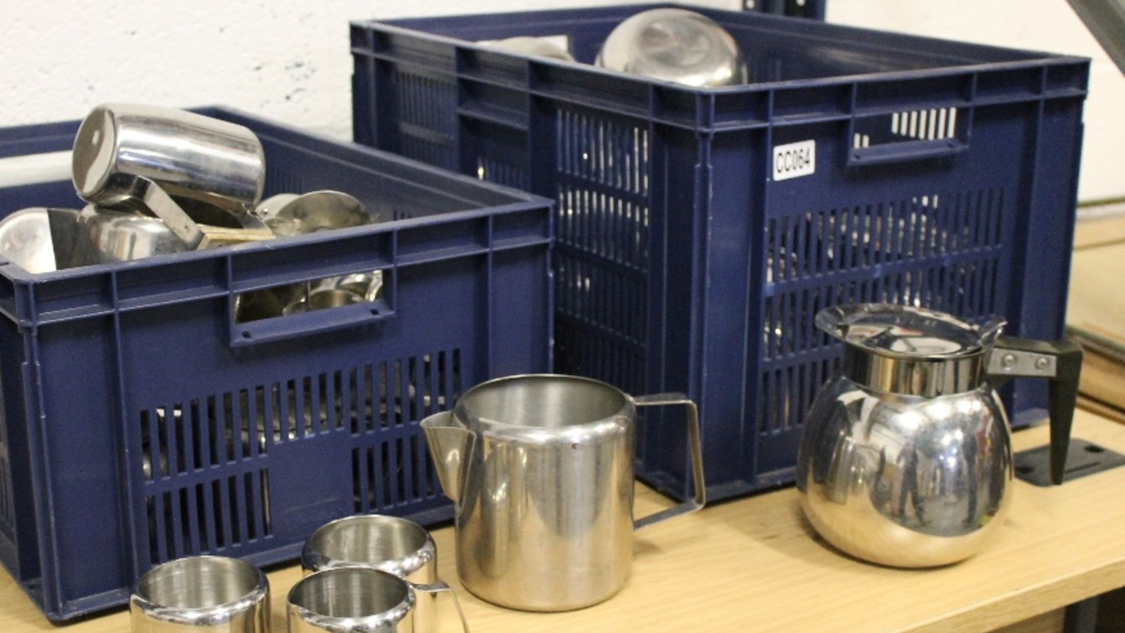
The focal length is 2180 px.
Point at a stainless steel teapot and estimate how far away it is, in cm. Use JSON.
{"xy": [922, 432], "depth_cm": 137.4}
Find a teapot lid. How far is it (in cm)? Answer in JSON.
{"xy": [908, 330], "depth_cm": 142.5}
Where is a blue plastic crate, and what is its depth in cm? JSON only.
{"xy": [721, 214], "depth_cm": 145.3}
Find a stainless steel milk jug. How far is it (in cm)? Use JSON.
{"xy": [545, 487], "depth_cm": 132.8}
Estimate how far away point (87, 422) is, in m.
1.336
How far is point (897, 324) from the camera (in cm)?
143.8
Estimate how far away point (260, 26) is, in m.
1.920
